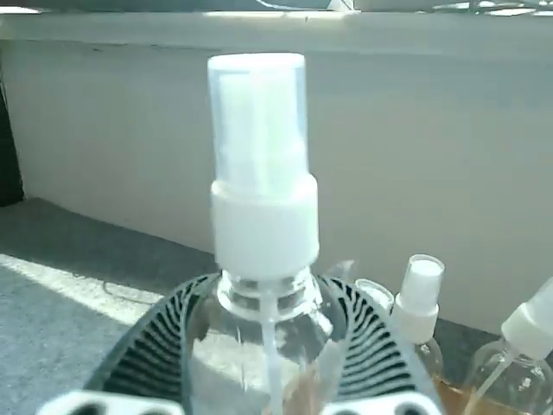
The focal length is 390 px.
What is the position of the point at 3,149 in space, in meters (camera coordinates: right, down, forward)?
(-0.430, -0.090, 0.593)

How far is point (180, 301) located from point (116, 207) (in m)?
0.50

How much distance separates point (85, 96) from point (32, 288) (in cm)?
25.1

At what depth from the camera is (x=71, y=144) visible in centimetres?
55.3

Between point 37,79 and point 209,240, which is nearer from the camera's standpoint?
point 209,240

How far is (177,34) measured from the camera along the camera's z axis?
0.39 metres

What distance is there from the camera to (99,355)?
321 mm

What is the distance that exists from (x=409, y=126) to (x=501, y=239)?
0.418 ft

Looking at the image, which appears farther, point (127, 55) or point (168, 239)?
point (168, 239)

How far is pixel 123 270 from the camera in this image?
447 millimetres

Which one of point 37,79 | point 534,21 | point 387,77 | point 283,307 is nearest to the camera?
point 283,307

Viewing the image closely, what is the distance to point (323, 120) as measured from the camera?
37.9 centimetres

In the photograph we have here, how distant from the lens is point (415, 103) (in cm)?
33.7

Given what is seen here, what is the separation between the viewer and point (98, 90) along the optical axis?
49.5 cm

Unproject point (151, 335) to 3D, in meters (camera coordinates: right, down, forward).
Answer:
(-0.031, 0.029, 0.089)

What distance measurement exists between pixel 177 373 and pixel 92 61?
0.50 m

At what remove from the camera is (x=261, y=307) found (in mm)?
94

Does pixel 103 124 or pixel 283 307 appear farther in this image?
pixel 103 124

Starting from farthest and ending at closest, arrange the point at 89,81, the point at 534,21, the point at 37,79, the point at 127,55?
the point at 37,79
the point at 89,81
the point at 127,55
the point at 534,21

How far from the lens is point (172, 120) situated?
1.509ft

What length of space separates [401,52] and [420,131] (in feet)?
0.24

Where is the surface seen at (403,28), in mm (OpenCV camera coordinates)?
(88, -134, 293)

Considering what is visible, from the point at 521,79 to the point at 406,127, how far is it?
0.300ft
